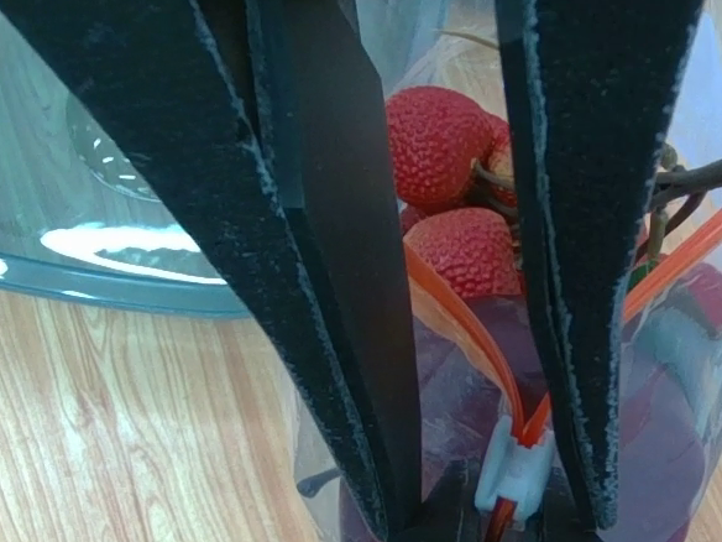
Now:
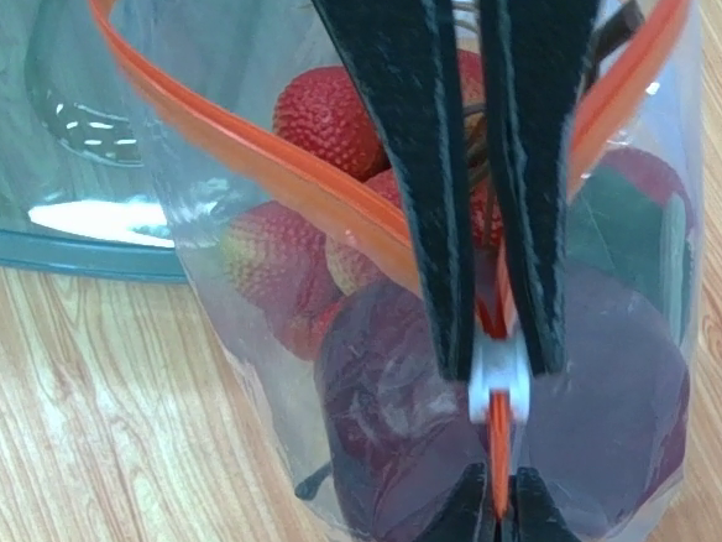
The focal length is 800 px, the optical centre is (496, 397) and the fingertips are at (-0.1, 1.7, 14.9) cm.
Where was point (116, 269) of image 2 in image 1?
[145, 302]
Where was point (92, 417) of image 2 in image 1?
[112, 445]
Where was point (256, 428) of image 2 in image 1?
[273, 462]
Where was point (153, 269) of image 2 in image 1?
[182, 304]
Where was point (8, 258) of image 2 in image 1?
[39, 287]
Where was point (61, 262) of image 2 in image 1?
[91, 294]
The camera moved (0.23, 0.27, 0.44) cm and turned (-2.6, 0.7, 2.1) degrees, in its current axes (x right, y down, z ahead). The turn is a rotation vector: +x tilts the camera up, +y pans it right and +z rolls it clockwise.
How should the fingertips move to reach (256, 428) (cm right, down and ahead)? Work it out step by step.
In image 1: (273, 462)
Lens distortion: small
Without the rotation = (273, 462) rotated by (2.6, -0.7, -2.1) degrees = (265, 434)
Parallax in x = 265 − 256 = 9 px, too small to triangulate
Depth ≈ 35.6 cm
Right of the camera = (x − centre x) × depth / focal length = (256 − 496) × 35.6 / 800 = -10.7 cm
Down from the camera = (y − centre y) × depth / focal length = (428 − 397) × 35.6 / 800 = 1.4 cm
Offset = (right, down, depth) − fingertips = (-10.7, 1.4, 35.6) − (-0.1, 1.7, 14.9) = (-10.6, -0.3, 20.7) cm
Would closing now pinch that exact spot? no
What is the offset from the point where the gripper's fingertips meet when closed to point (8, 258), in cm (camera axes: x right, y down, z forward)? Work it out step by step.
In image 1: (39, 287)
Lens distortion: too large to triangulate
Depth ≈ 27.6 cm
Right of the camera ≈ -17.1 cm
Down from the camera ≈ -4.9 cm
Offset = (right, down, depth) − fingertips = (-17.1, -4.9, 27.6) − (-0.1, 1.7, 14.9) = (-17.0, -6.6, 12.7) cm
Would closing now pinch that exact spot? no
